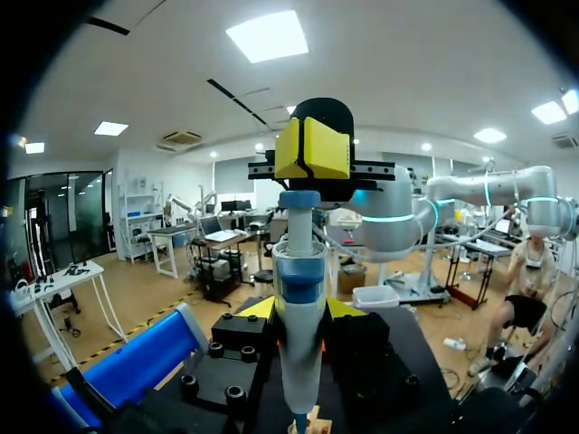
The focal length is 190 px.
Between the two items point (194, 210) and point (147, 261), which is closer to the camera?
point (194, 210)

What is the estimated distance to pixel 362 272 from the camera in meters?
2.245

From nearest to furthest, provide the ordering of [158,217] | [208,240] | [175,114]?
[208,240], [175,114], [158,217]

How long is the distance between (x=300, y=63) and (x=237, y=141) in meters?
2.761

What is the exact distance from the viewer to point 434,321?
1420mm

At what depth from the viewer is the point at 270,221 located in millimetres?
2644

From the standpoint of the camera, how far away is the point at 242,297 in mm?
2205

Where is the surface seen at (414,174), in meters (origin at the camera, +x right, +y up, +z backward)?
(1.386, 0.612, -1.939)

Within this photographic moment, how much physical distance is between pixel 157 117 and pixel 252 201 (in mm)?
3865

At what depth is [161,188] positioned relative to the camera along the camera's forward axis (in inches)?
155.87

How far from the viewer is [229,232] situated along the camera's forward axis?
7.681ft

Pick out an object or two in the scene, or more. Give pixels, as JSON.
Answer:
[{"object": "pipette", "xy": [299, 299]}]

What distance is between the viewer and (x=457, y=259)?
75.12 inches

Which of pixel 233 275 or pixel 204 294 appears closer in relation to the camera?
pixel 204 294

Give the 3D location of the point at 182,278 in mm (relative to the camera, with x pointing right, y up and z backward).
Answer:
(-1855, -829, -2589)

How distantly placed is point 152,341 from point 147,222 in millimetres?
4768

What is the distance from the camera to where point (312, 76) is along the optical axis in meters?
1.728

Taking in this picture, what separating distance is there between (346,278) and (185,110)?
10.895 ft
